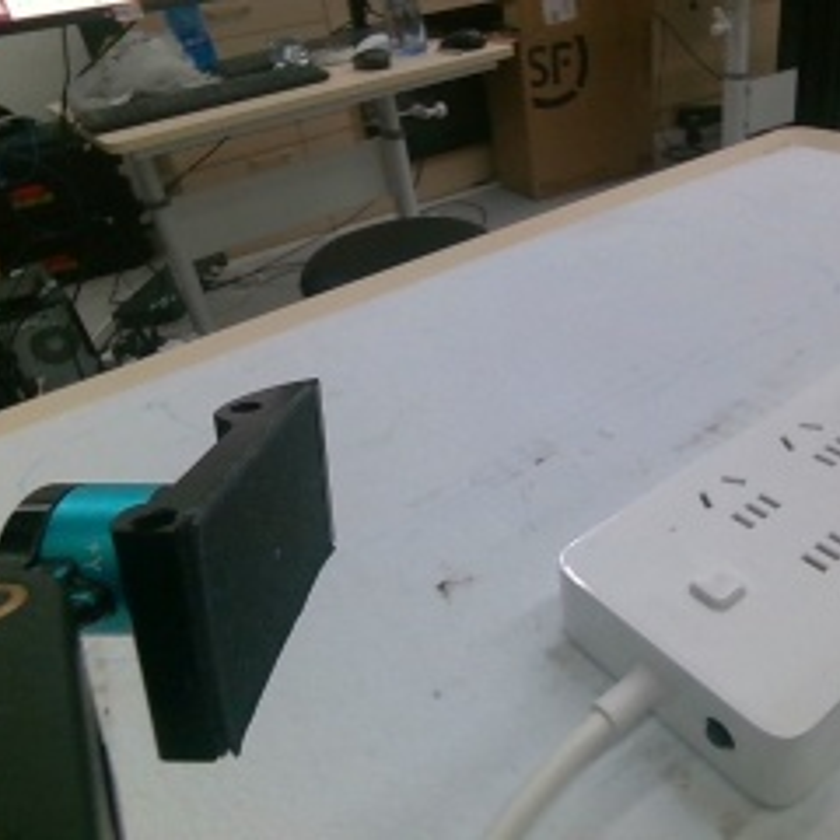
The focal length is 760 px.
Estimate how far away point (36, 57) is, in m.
2.495
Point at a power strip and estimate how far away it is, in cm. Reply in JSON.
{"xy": [722, 593], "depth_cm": 20.7}
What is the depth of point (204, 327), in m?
1.805
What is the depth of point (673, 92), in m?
2.879
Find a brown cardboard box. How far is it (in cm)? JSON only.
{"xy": [572, 92], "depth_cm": 259.9}
